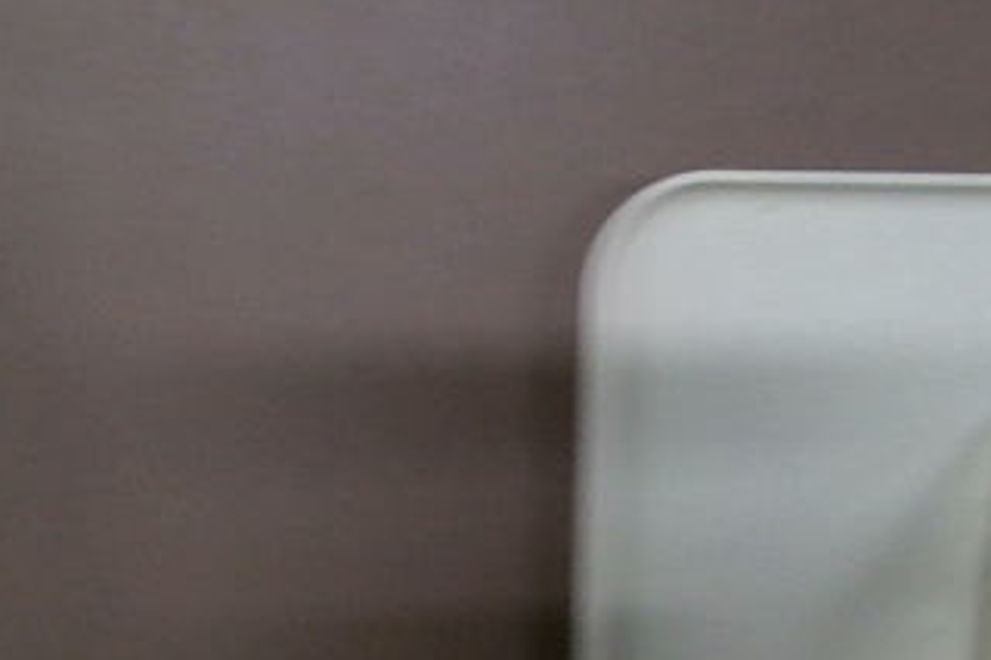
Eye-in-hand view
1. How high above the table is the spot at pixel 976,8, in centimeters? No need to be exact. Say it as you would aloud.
Zero centimetres
